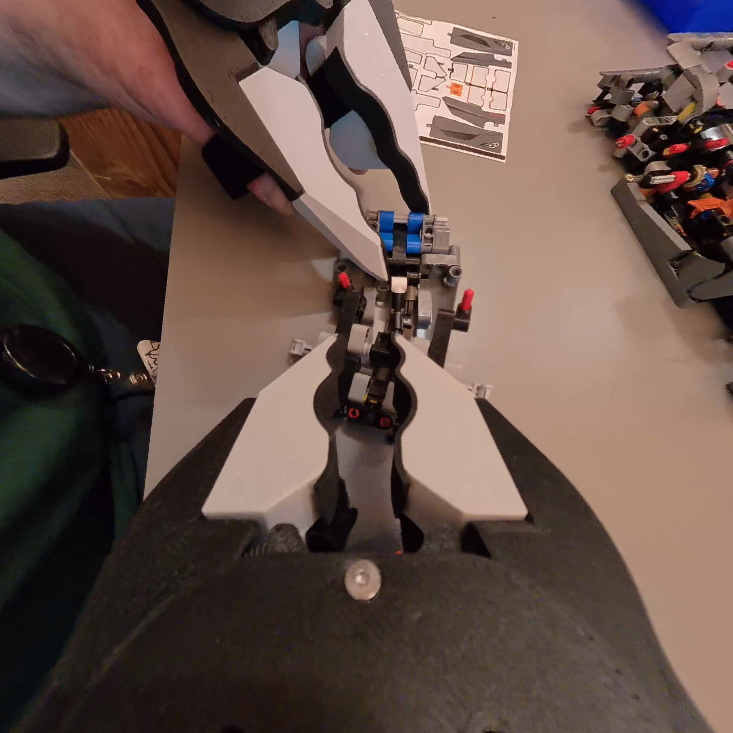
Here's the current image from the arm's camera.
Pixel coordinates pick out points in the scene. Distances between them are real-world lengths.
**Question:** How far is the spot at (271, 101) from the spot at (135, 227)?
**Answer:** 23.2 centimetres.

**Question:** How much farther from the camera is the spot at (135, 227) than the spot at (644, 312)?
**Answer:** 7.8 centimetres.

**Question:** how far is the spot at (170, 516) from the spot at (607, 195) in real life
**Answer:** 31.8 centimetres.

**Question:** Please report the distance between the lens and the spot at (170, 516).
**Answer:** 6.2 centimetres.

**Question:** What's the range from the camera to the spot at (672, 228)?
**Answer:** 20.6 centimetres.

